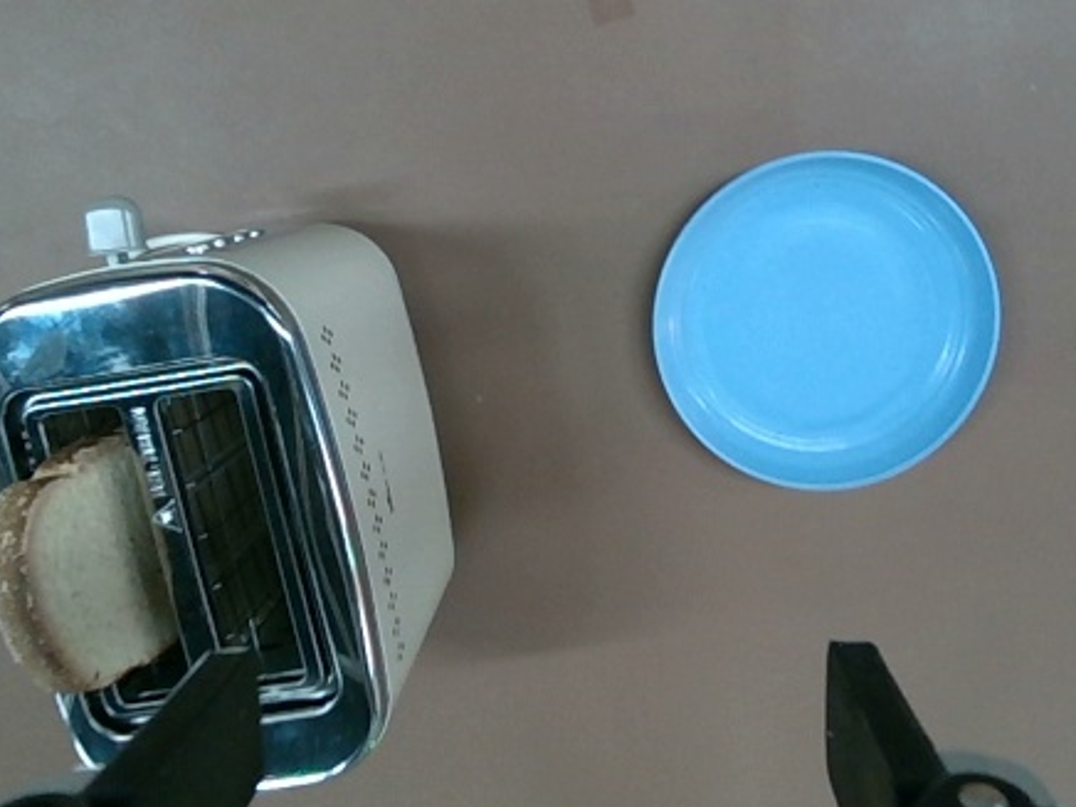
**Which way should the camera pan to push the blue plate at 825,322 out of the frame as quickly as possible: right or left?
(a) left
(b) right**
(a) left

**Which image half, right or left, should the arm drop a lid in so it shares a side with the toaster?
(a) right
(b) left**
(b) left

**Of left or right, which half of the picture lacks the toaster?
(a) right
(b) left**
(a) right

